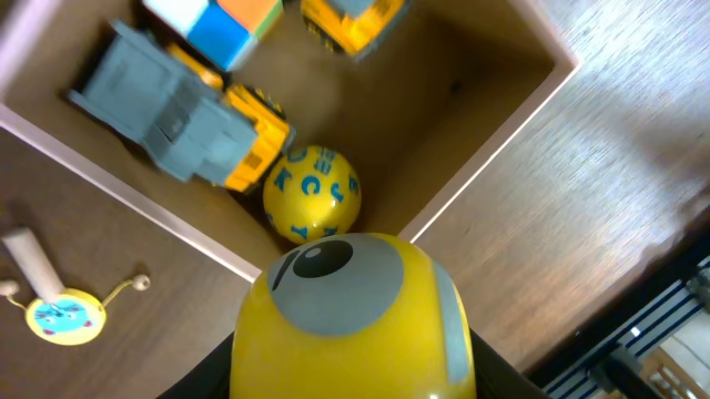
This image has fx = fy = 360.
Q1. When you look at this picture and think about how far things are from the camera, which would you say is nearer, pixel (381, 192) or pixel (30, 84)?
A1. pixel (30, 84)

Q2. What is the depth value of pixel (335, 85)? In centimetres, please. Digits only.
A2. 25

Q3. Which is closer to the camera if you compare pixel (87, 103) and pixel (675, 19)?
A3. pixel (87, 103)

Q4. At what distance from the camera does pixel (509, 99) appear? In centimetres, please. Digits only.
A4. 20

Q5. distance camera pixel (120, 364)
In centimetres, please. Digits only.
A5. 31

